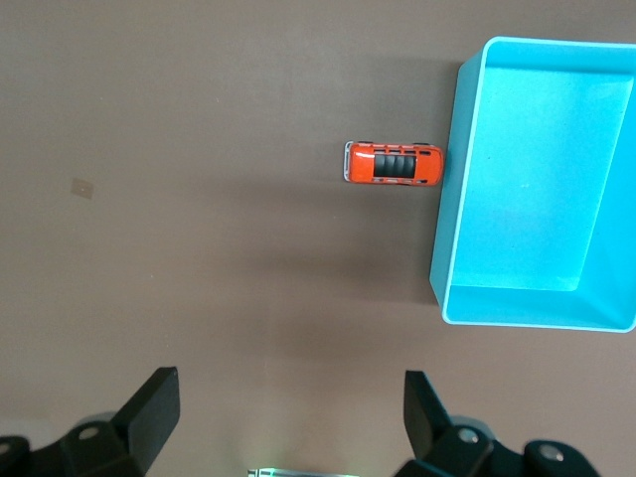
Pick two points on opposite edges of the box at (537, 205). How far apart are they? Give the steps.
True size ≈ 32.2 cm
Opposite edges: (531, 326), (546, 40)
Size in the image = sqrt((546 - 531)^2 + (326 - 40)^2) = 286 px
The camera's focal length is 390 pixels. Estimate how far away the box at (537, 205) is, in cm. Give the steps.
Distance = focal length * true size / size in the image = 390 * 32.2 / 286 = 43.9 cm
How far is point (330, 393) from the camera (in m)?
0.620
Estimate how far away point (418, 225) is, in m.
0.540
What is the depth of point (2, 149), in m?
0.515
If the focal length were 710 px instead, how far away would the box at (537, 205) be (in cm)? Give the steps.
Distance = focal length * true size / size in the image = 710 * 32.2 / 286 = 79.9 cm
